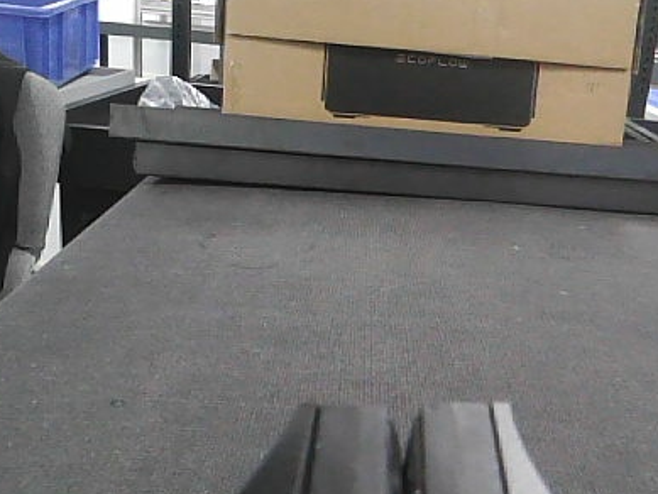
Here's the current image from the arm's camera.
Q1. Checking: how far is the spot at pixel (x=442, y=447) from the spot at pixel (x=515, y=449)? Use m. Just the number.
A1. 0.009

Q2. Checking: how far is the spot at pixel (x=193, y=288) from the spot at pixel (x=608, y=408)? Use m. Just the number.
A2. 0.311

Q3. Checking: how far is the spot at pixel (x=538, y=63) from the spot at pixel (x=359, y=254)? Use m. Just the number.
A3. 0.344

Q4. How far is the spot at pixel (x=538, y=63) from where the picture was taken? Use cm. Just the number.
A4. 90.8

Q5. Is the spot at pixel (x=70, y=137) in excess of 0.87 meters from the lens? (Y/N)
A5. Y

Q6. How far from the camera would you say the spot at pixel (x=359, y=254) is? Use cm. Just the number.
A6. 72.9

